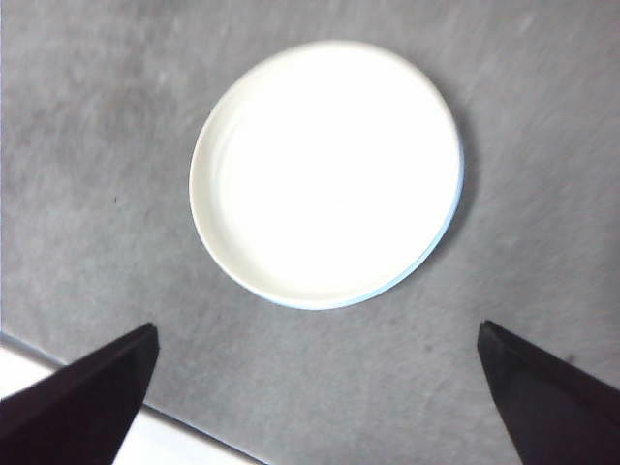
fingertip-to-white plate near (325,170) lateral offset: 0.005 meters to the right
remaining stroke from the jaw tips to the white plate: 0.238 meters
